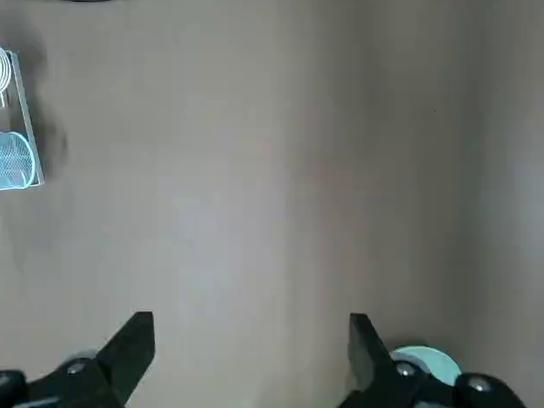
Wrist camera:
Between the point at [47, 383] and the point at [116, 10], what's closest to the camera? point at [47, 383]
What is the distance between the camera and the point at [426, 18]? Measure in m. Just the number. 0.585
For the point at [90, 365] and the point at [95, 352], whose distance to the camera is larger? point at [95, 352]
Estimate the distance between the camera and the point at [332, 289]. Measure in m. Just the number. 0.648
What is the distance between the camera and the point at [176, 302]? Measure in m. Just the number. 0.646
distance from the point at [95, 352] to the point at [47, 383]? Measure in m. Just the number. 0.674
